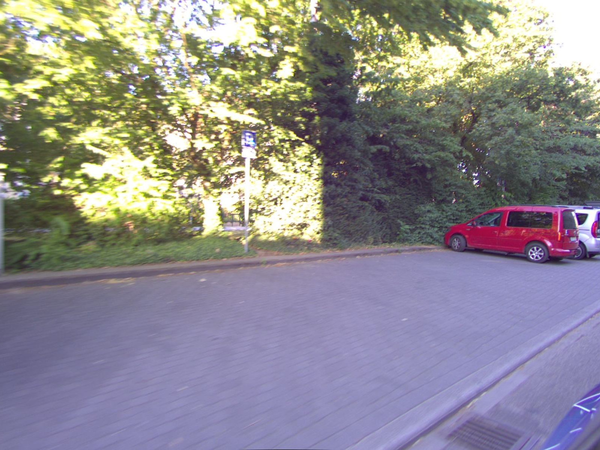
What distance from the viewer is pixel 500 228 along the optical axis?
1324cm

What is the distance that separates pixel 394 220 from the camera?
1457 cm

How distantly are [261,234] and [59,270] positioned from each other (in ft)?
22.6

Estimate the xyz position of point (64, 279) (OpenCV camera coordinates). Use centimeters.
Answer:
(-403, 90, 624)

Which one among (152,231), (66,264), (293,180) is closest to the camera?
(66,264)

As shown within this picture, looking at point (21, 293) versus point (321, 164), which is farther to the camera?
point (321, 164)

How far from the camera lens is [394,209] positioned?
14.4 metres

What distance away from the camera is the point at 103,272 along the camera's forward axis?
22.1 ft

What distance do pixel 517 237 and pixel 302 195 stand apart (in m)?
7.52

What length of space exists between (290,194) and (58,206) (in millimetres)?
6236

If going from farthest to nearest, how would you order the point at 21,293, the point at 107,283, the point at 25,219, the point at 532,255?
the point at 532,255 > the point at 25,219 > the point at 107,283 > the point at 21,293

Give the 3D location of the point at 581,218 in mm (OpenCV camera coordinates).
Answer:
(9124, -201, 12429)

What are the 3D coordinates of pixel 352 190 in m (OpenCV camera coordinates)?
(1.91, -1.20, 13.58)

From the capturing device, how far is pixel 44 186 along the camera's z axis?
893cm

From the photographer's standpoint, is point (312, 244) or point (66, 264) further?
point (312, 244)

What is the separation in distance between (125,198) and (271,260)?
3.68 metres

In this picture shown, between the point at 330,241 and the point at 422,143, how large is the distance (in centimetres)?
646

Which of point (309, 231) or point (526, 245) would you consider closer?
point (309, 231)

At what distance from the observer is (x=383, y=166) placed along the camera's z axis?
14297 mm

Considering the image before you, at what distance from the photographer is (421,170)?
15840 mm

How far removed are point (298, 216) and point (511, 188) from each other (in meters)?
16.6

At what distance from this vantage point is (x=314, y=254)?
414 inches

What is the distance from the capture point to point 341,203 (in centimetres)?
1230
